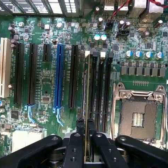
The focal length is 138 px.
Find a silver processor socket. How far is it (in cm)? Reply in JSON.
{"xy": [139, 113], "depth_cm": 19.4}
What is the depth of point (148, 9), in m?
0.164
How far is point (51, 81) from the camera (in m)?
0.205
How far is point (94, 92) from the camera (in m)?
0.196
